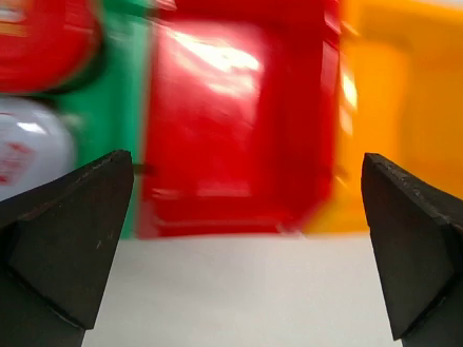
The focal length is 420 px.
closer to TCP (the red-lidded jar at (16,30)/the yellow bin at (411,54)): The red-lidded jar
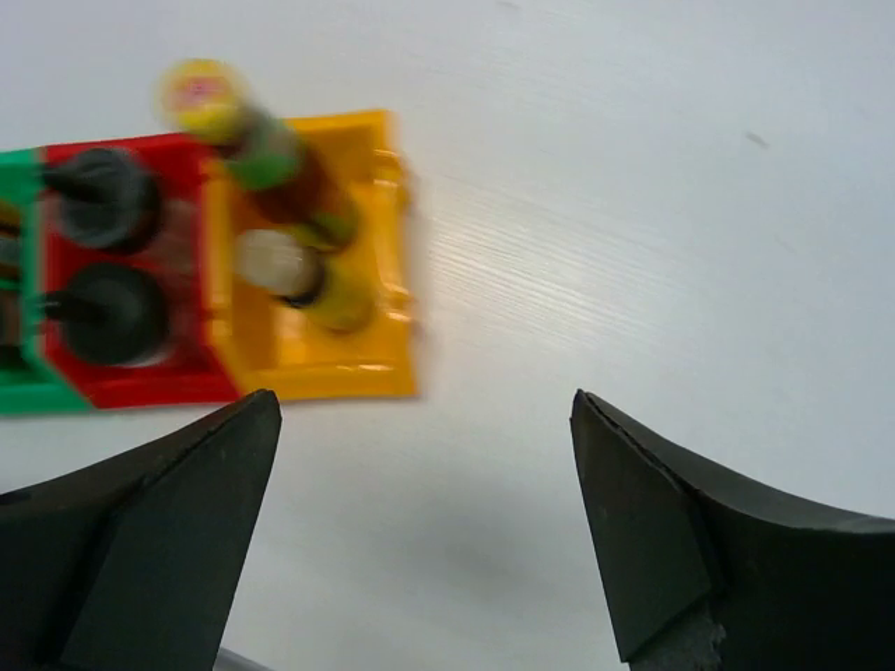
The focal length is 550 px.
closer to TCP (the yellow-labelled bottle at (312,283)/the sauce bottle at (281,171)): The yellow-labelled bottle
